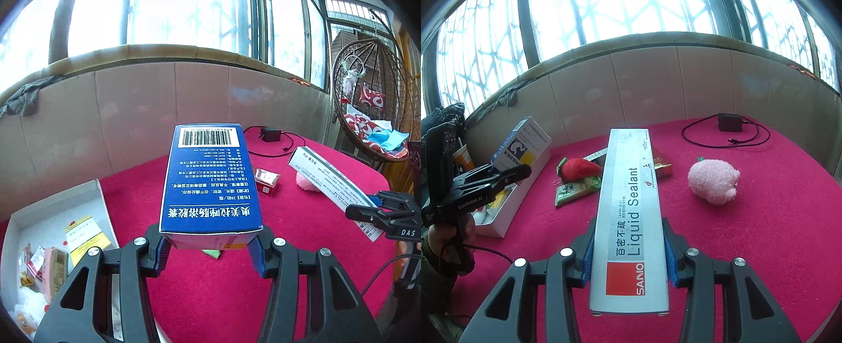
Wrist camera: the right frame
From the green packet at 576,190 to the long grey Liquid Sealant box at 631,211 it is 19.6 cm.
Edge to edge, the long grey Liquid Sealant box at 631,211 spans 4.2 cm.
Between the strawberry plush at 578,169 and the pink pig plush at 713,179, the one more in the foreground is the pink pig plush.
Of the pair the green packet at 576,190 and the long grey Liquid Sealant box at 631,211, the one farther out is the green packet.
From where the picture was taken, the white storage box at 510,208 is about 25.6 cm away.
